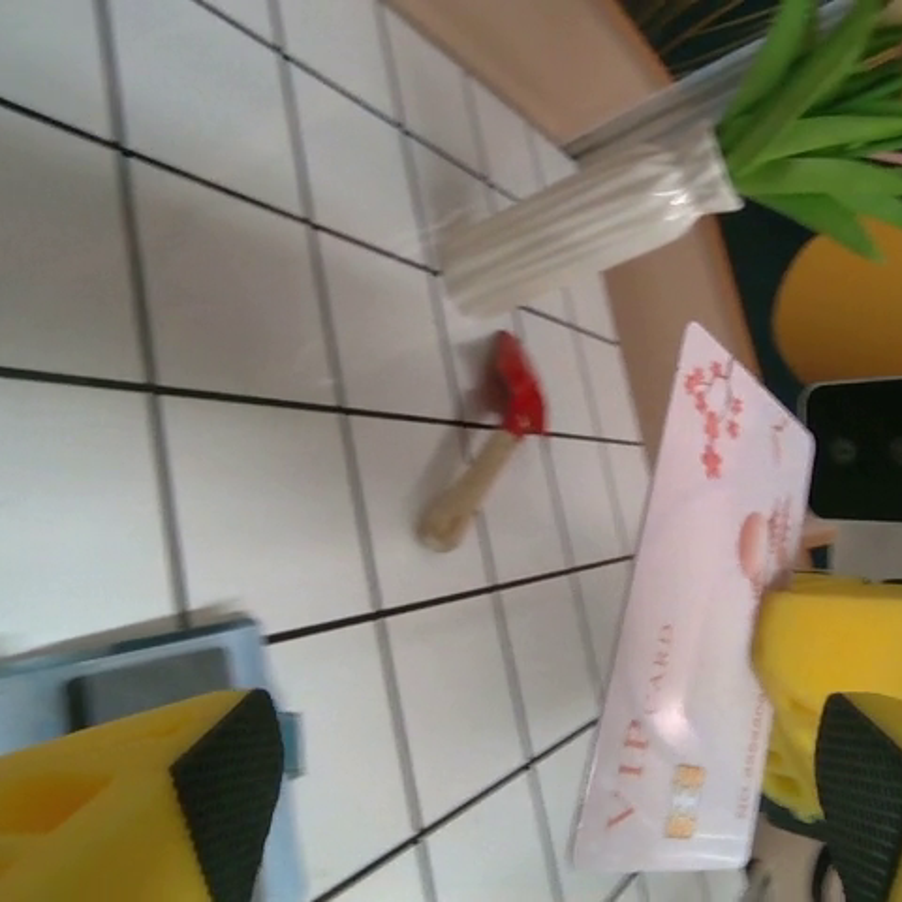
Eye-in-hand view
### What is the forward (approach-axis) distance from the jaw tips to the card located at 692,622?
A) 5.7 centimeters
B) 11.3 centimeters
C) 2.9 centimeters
C

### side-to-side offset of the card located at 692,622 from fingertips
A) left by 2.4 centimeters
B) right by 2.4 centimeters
B

